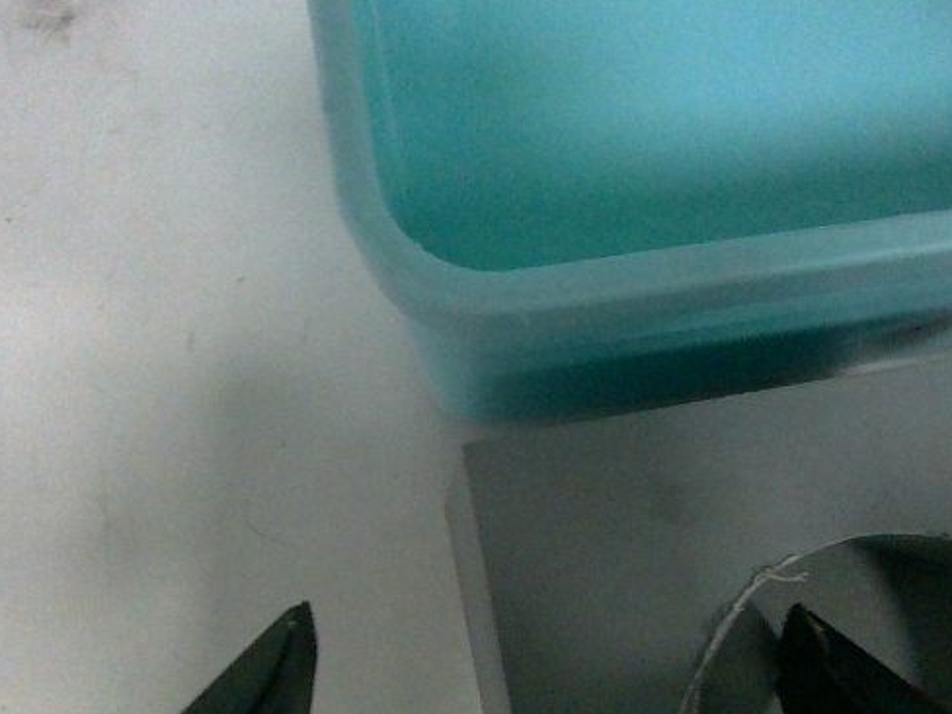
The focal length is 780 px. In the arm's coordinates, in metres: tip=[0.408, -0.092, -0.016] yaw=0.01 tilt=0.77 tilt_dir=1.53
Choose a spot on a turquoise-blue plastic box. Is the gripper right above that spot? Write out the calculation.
Turquoise-blue plastic box: pixel (631, 186)
Spot straight below the gripper: (528, 613)
Offset right in the image: about 0.033 m
Offset up in the image: about 0.100 m
Image right, in the arm's axes = (cos(yaw), sin(yaw)) = (cos(0.01), sin(0.01)) = (1.000, 0.010)
Image up, in the arm's axes = (-sin(yaw), cos(yaw)) = (-0.010, 1.000)
Move = offset right * image right + offset up * image up = 0.033 * (1.000, 0.010) + 0.100 * (-0.010, 1.000) = (0.032, 0.100) m
Target = tip + move = (0.408, -0.092) + (0.032, 0.100) = (0.440, 0.008) m
Distance to move = sqrt(0.032^2 + 0.100^2) = 0.105 m
Lined up (within 0.02 m)? 0.105 >= 0.02, so no
